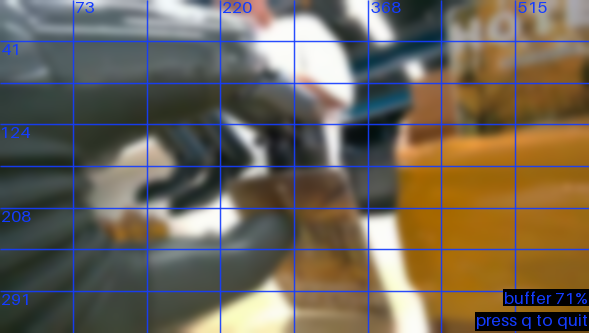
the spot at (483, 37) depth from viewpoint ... 3.9 inches.
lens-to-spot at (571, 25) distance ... 3.5 inches.
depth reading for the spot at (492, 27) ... 3.8 inches.
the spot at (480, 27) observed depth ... 3.9 inches.
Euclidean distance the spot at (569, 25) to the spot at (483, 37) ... 0.9 inches.
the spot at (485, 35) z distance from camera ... 3.9 inches.
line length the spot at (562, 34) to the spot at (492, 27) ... 0.7 inches.
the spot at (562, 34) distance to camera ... 3.6 inches.
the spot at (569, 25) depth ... 3.5 inches.
